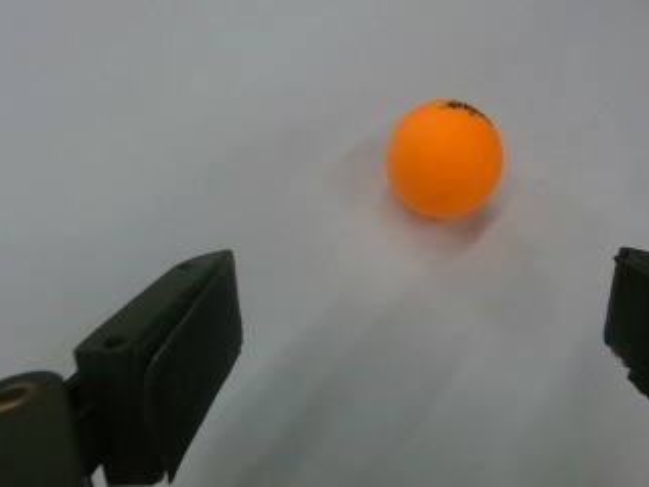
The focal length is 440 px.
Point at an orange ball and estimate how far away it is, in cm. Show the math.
Pixel: (443, 157)
Edges: (444, 100), (444, 218)
Apparent span = 218 - 100 = 118 px
Physical span: about 3.8 cm
Depth = focal length * physical span / apparent span = 440 * 3.8 / 118 = 14.2 cm
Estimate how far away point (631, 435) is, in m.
0.13
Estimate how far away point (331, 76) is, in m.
0.20
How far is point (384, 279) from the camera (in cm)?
14.8
